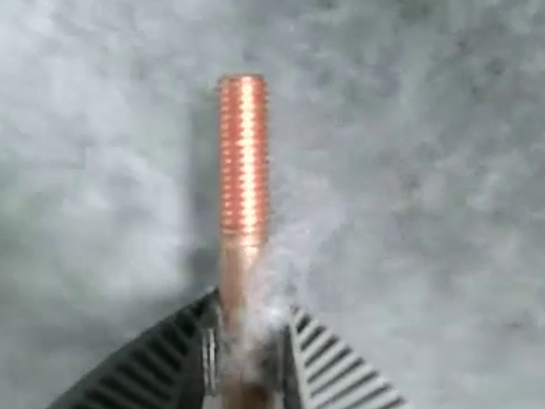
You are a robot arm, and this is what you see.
Input: How much distance separates the camera from the copper bolt at <240, 179>? A rough figure will do. Answer in a sentence.
Output: Its depth is about 12cm.
Input: How much distance separates the camera from the spot at <318, 69>? A rough figure will do. Answer in a sentence.
Output: Its depth is about 12cm.
Input: How much distance separates the camera from the spot at <285, 80>? A rough figure will do. Answer in a sentence.
Output: Its depth is about 13cm.
Input: How much distance separates the camera from the spot at <297, 80>? A rough figure will do. Answer in a sentence.
Output: Its depth is about 13cm.
Input: How much distance separates the camera from the spot at <139, 229>? A rough figure will do. Answer in a sentence.
Output: Its depth is about 14cm.
Input: How much distance separates the camera from the spot at <454, 238>? A rough figure will do. Answer in a sentence.
Output: Its depth is about 13cm.
Input: From the camera, how far is the spot at <37, 3>? A rough figure will do. Tell me briefly.
Output: Close to 14cm.
